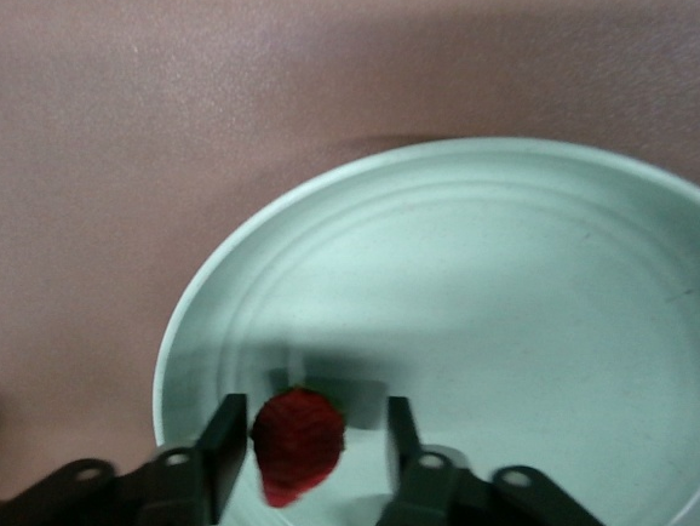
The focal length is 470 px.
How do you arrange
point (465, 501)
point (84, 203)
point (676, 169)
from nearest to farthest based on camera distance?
point (465, 501) → point (676, 169) → point (84, 203)

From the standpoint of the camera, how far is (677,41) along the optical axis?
0.120 meters

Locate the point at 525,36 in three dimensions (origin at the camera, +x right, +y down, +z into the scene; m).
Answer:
(0.046, -0.059, 0.123)

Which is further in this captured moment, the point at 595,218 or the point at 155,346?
the point at 155,346

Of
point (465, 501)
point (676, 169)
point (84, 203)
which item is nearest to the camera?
point (465, 501)

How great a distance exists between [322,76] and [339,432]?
10.9 centimetres

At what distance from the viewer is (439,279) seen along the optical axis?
0.483 feet

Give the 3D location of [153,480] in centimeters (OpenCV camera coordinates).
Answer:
(-4.5, 5.0, 10.7)

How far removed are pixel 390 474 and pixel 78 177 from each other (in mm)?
138

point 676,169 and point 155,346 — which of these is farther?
point 155,346

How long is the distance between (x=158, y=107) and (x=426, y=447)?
0.125 metres

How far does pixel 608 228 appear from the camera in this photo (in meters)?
0.132

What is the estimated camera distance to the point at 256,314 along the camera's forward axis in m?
0.156

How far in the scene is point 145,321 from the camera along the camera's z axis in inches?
6.69

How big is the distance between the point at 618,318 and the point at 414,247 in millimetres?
67

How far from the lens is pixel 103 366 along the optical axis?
7.07 inches

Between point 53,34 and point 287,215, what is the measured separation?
89 millimetres

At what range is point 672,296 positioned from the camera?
13.8 cm

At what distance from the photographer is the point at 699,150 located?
5.05 inches

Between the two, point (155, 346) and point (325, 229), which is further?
point (155, 346)

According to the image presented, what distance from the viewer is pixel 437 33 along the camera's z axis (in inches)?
4.91

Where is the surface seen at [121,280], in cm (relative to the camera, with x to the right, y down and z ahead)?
(-8.1, 0.6, 16.4)

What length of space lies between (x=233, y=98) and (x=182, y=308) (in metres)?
0.063
